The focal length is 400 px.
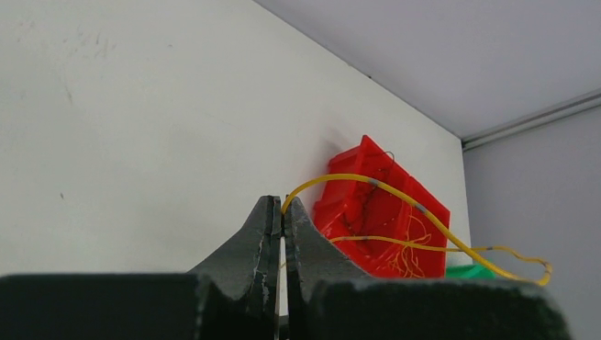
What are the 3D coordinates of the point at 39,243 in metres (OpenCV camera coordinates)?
(-0.263, 0.074, 0.392)

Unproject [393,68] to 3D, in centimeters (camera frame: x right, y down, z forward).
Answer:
(19.5, -21.5, 84.2)

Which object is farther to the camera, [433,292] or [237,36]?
[237,36]

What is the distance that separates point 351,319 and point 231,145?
0.552m

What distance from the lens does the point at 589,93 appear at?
0.866 metres

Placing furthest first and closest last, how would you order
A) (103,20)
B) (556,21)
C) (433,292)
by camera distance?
1. (556,21)
2. (103,20)
3. (433,292)

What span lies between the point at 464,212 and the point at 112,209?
2.452ft

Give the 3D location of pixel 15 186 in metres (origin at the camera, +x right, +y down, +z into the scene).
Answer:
(-0.290, 0.016, 0.392)

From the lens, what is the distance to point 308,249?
0.093 meters

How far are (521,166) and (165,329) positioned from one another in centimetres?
104.8

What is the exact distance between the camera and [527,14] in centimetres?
70.1

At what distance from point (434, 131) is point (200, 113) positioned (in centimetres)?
59.4

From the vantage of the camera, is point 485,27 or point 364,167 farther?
point 485,27

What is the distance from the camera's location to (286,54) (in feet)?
2.309

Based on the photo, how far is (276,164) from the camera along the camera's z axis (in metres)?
0.614

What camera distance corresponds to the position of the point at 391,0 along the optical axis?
693 millimetres

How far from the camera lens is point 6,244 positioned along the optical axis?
375 mm

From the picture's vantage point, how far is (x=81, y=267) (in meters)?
0.409

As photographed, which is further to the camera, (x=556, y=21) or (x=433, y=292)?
(x=556, y=21)

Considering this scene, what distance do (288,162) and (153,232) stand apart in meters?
0.241

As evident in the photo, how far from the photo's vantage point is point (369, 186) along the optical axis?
71.6cm

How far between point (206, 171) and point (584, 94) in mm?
833

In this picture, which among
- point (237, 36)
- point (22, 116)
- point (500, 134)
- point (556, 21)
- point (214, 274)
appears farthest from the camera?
point (500, 134)
